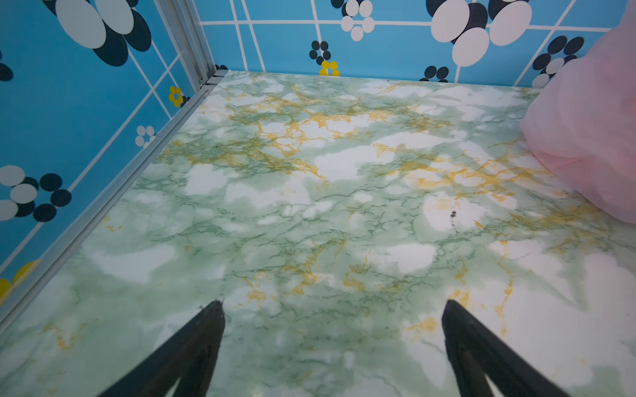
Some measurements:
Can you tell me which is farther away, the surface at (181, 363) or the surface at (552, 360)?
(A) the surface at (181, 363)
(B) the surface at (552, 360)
B
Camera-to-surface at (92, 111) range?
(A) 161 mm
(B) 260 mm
B
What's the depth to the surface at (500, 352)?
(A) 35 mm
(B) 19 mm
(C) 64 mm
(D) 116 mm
C
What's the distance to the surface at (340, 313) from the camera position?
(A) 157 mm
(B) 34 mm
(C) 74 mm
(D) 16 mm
A
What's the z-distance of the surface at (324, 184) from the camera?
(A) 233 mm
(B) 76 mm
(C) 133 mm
A
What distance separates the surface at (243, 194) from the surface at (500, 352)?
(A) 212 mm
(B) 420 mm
A
